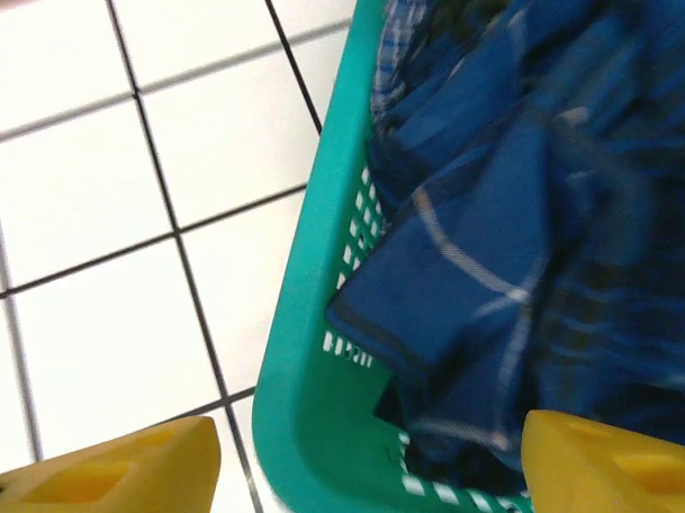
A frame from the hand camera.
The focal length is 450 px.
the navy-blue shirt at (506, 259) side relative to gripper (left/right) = right
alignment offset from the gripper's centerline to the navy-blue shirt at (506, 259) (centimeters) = right by 3.6 and up by 2.5
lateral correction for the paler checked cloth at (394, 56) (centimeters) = right by 0.9
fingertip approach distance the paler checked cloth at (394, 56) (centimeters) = 9.3
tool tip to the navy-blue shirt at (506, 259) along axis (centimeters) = 3.7
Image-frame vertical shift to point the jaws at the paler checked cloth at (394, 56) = up
